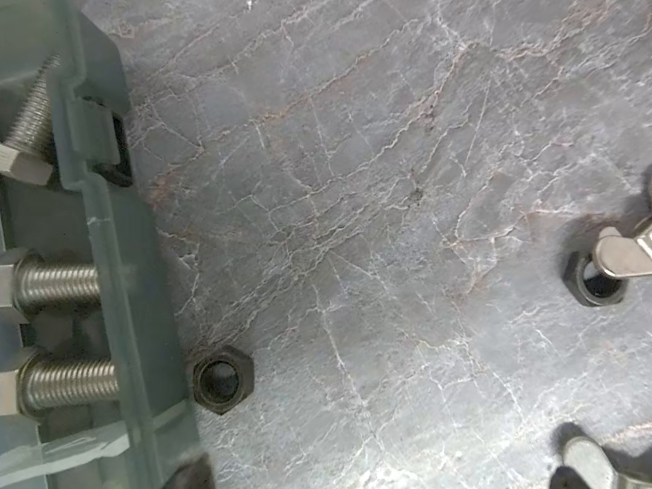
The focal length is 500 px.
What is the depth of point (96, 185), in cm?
16.4
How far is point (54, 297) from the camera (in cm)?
18.9
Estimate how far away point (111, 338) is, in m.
0.15
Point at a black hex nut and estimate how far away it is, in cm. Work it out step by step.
Position in the image: (224, 372)
Edges: (192, 395), (253, 366)
Size in the image = sqrt((253 - 192)^2 + (395 - 366)^2) = 68 px
True size: about 2.5 cm
Depth = focal length * true size / size in the image = 500 * 2.5 / 68 = 18.4 cm
